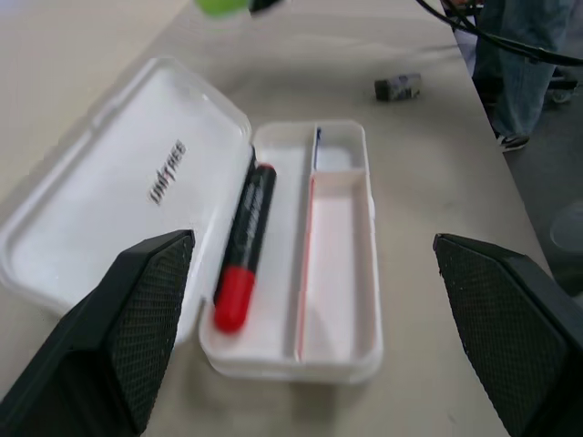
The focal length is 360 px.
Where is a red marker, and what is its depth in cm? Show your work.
Location: (233, 298)
Opposite edges: (229, 245), (259, 251)
Size in the image = sqrt((259 - 229)^2 + (251 - 245)^2) = 31 px
True size: about 1.6 cm
Depth = focal length * true size / size in the image = 360 * 1.6 / 31 = 18.6 cm
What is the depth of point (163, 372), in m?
0.08
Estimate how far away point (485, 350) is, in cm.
7.6
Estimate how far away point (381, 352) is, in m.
0.15
